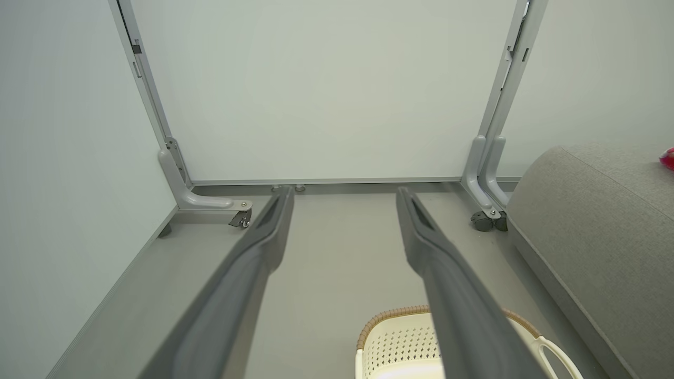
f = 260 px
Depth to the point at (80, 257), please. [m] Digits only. 0.446
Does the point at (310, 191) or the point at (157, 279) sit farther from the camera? point at (310, 191)
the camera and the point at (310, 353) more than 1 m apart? Nope.
